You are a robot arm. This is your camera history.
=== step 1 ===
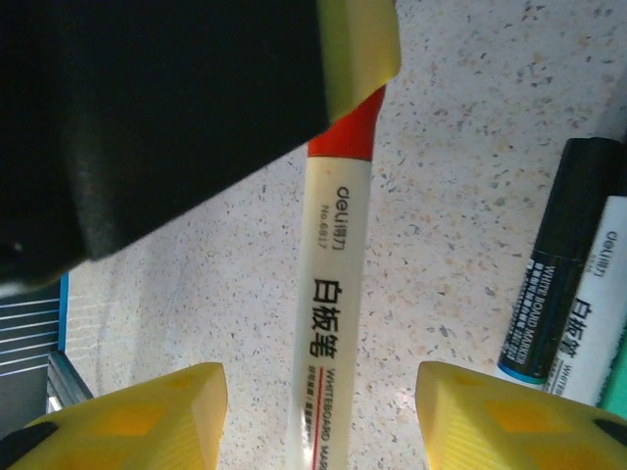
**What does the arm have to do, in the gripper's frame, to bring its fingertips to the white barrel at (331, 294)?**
Estimate: 0.2 centimetres right, 2.2 centimetres up and 0.4 centimetres forward.

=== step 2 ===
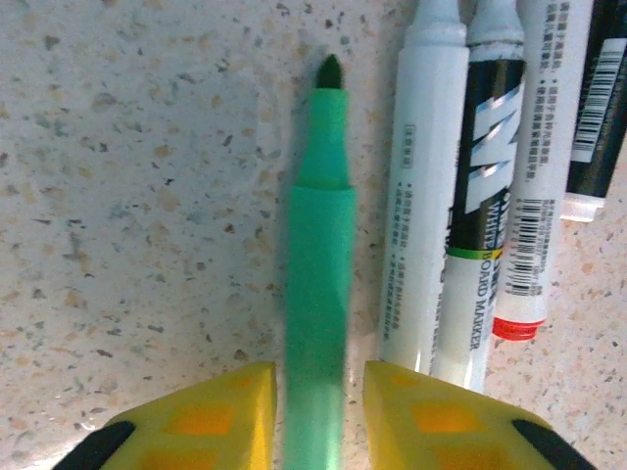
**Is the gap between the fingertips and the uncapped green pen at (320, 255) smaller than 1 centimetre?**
no

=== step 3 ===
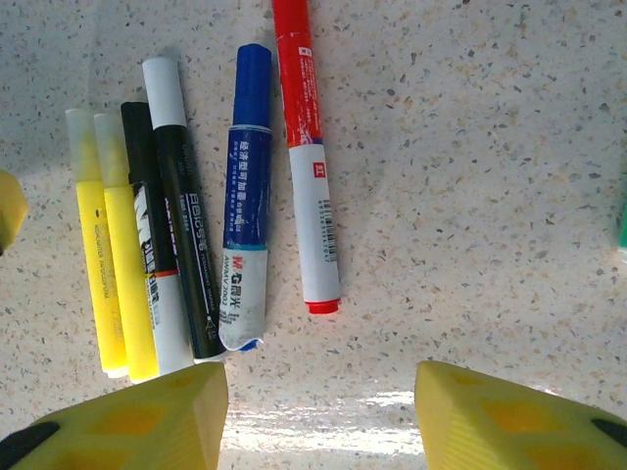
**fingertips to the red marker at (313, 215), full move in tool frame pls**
It needs 0.3 centimetres left, 1.2 centimetres up and 7.5 centimetres forward.

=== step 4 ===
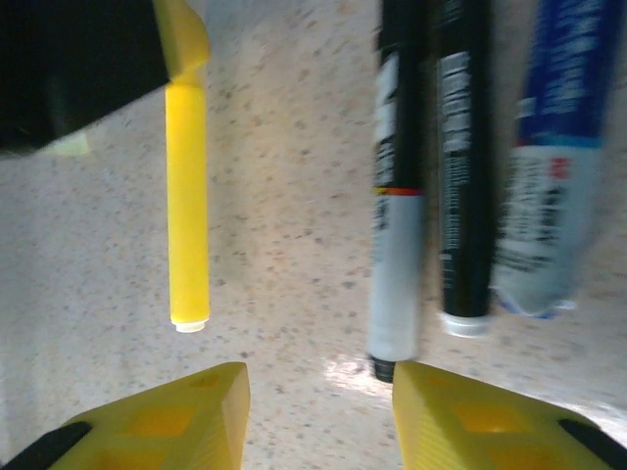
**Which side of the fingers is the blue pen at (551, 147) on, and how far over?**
Roughly 5.5 centimetres right.

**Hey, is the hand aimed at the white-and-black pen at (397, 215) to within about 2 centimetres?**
no

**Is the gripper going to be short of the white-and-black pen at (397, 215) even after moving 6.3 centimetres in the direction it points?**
no

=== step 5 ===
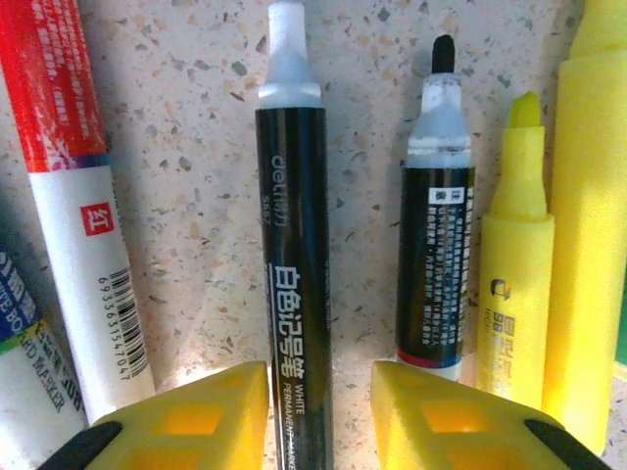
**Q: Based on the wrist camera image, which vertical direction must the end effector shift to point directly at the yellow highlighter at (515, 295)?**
Go up to aim at the yellow highlighter at (515, 295).

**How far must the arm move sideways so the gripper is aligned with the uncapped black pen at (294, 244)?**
Just about 0.6 centimetres left.

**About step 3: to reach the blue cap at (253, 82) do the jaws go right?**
no

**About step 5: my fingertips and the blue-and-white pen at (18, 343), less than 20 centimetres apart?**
yes

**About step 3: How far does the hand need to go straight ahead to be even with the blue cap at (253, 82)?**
About 10.1 centimetres.

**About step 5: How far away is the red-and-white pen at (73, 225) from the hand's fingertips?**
The gap is 6.5 centimetres.

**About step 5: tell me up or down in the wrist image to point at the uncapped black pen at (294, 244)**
Go up to aim at the uncapped black pen at (294, 244).

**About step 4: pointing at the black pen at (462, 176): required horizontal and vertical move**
Slide 4.0 centimetres right and 4.0 centimetres up.

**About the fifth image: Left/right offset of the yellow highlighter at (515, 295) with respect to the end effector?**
Looks like 4.3 centimetres right.

